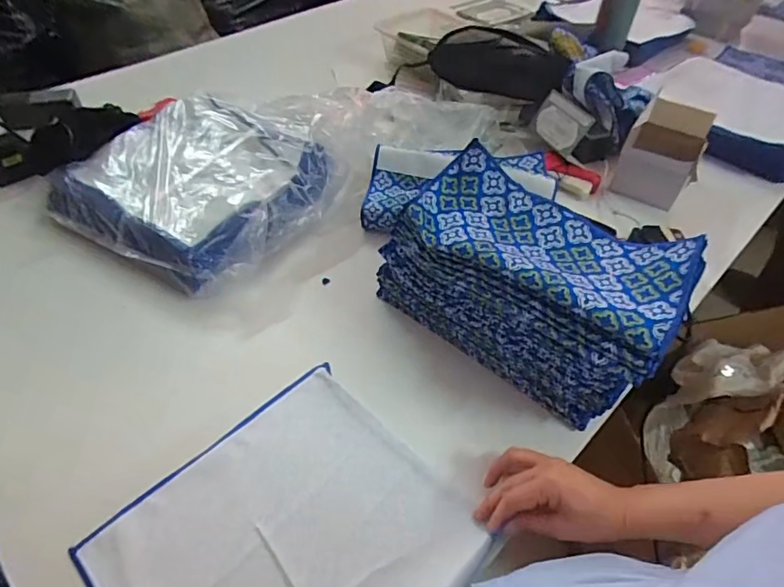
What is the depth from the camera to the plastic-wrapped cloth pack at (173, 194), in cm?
74.6
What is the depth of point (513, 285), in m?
0.497
